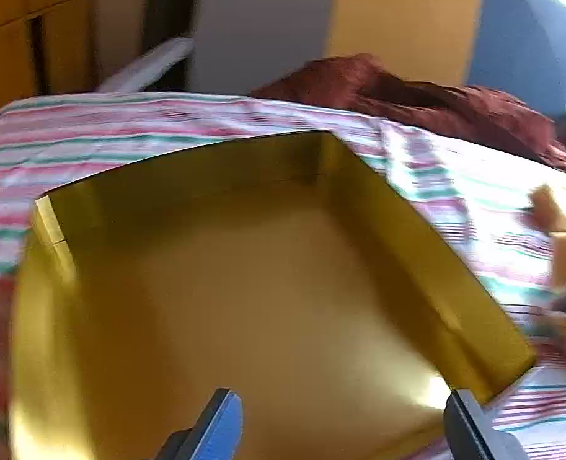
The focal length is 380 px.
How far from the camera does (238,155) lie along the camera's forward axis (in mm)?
333

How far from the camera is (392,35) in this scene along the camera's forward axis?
0.881 metres

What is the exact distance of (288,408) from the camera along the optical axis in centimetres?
19.9

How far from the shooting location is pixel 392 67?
0.920m

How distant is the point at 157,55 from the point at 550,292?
91.0 cm

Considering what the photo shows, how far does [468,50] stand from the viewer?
0.862 meters

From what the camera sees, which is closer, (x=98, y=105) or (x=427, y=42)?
(x=98, y=105)

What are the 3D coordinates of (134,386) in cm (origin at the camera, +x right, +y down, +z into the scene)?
(-9.3, 9.0, 20.5)

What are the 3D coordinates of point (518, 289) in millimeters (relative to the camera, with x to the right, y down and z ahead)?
(198, 46, 275)

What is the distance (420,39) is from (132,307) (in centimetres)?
95.1

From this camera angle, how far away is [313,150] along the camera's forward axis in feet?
1.154

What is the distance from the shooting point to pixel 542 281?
0.948 ft

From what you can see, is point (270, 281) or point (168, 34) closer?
point (270, 281)

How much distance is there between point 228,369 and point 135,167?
0.601 ft

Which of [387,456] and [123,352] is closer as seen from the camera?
[387,456]

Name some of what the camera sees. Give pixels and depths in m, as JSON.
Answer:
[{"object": "empty gold tray-like box", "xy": [251, 306], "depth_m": 0.254}]

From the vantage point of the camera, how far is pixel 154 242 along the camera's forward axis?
0.300m

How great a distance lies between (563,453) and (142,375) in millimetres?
275
